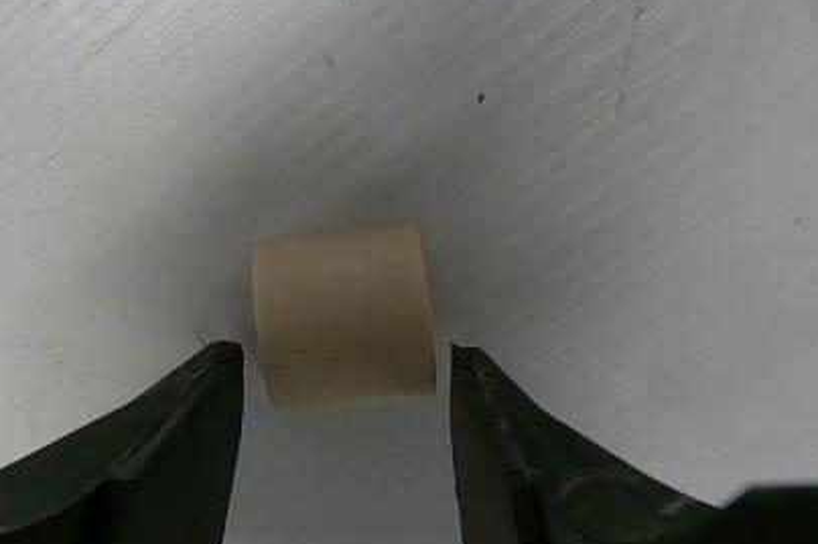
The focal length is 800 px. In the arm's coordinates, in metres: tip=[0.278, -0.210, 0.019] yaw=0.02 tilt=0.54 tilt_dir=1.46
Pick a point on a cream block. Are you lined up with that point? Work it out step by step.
Cream block: pixel (344, 317)
Going straight down, the gripper lands at: (343, 363)
Error right in the image ≈ 0.000 m
Error up in the image ≈ 0.015 m
Image right, in the arm's axes = (cos(yaw), sin(yaw)) = (cos(0.02), sin(0.02)) = (1.000, 0.020)
Image up, in the arm's axes = (-sin(yaw), cos(yaw)) = (-0.020, 1.000)
Move = error right · image right + error up · image up = 0.000 · (1.000, 0.020) + 0.015 · (-0.020, 1.000) = (0.000, 0.015) m
Goal = tip + move = (0.278, -0.210) + (0.000, 0.015) = (0.278, -0.195) m
Distance to move = √(0.000² + 0.015²) = 0.015 m
Lined up (within 0.02 m)? 0.015 < 0.02, so yes
